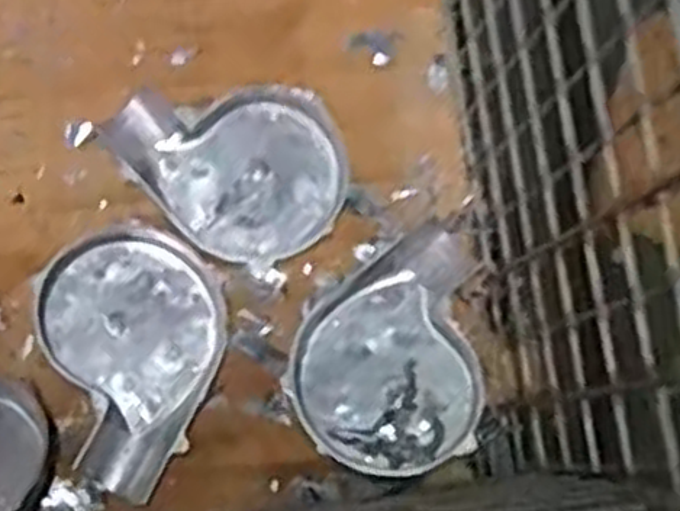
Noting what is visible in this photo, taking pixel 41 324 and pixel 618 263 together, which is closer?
pixel 618 263

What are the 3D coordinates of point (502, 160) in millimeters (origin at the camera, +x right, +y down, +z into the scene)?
(127, -76, 825)

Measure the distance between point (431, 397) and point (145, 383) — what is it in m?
0.227

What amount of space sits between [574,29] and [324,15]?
29.4 cm

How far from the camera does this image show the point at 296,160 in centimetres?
85.6

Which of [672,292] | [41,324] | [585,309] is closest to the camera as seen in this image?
[672,292]

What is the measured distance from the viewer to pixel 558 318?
0.736 metres

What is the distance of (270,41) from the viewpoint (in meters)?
0.896

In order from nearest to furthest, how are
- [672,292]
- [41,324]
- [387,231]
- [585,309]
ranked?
[672,292], [585,309], [41,324], [387,231]

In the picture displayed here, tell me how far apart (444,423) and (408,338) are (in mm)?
73

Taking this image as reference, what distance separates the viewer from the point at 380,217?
0.877 m

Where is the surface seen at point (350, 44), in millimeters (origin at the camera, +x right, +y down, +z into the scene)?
(8, -188, 905)

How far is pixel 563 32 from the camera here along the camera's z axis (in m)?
0.687

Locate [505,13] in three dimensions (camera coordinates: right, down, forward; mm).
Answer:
(125, -185, 792)

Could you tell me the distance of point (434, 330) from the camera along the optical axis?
0.831m

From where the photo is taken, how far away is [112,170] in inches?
33.10

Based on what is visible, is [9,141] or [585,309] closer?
[585,309]

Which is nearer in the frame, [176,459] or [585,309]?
[585,309]

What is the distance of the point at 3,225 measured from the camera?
0.817m

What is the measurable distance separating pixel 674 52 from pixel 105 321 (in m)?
0.467

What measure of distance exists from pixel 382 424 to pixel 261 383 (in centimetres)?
10.2

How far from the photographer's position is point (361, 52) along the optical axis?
90.2 cm

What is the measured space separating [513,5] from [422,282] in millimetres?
229
